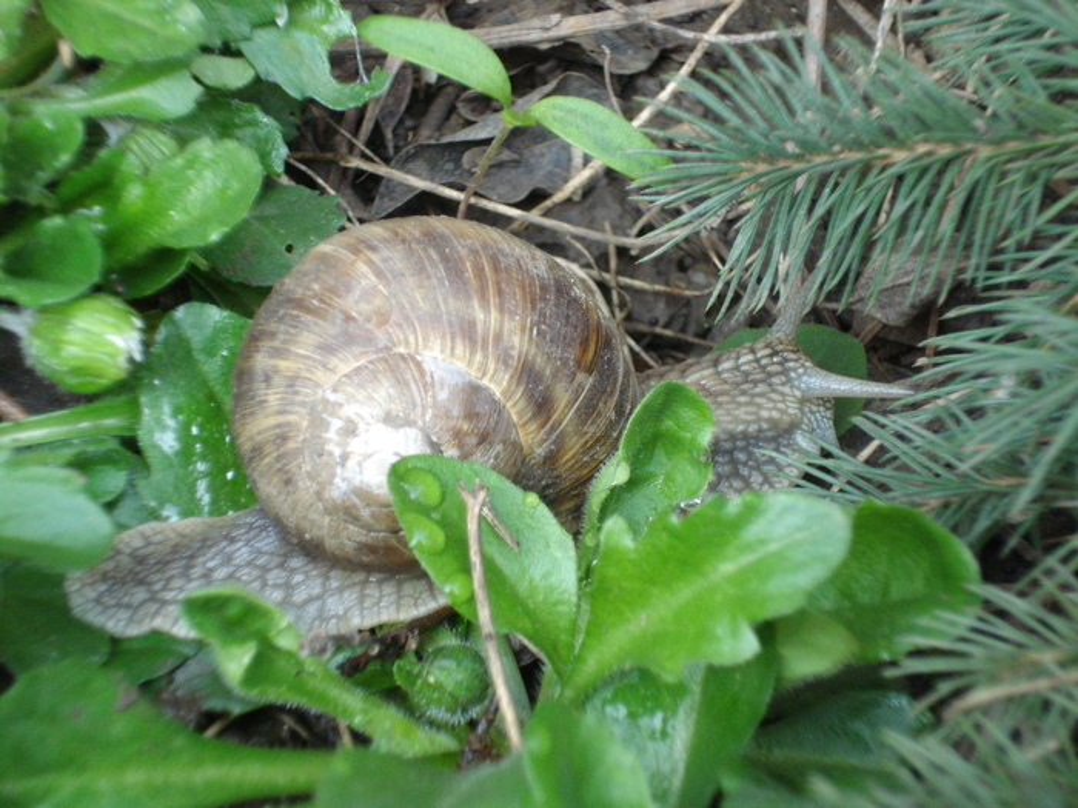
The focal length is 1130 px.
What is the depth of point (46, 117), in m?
0.110
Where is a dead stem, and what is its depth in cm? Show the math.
Location: (485, 613)
Edges: (461, 480), (513, 748)
Span in pixels = sqrt((513 - 461)^2 + (748 - 480)^2) = 273 px
Physical span ≈ 2.2 cm
Distance from the camera = focal length * physical span / span in pixels = 1130 * 2.2 / 273 = 9.1 cm
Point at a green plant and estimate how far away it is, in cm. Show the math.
Location: (498, 85)
Edges: (368, 17), (661, 165)
Span in pixels = sqrt((661 - 368)^2 + (165 - 17)^2) = 328 px
Physical span ≈ 3.5 cm
Distance from the camera = focal length * physical span / span in pixels = 1130 * 3.5 / 328 = 12.1 cm
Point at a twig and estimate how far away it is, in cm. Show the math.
Location: (484, 202)
Edges: (296, 153), (662, 242)
Span in pixels = sqrt((662 - 296)^2 + (242 - 153)^2) = 377 px
Physical span ≈ 4.7 cm
Distance from the camera = focal length * physical span / span in pixels = 1130 * 4.7 / 377 = 14.1 cm
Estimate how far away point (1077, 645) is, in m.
0.074
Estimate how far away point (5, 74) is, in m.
0.112
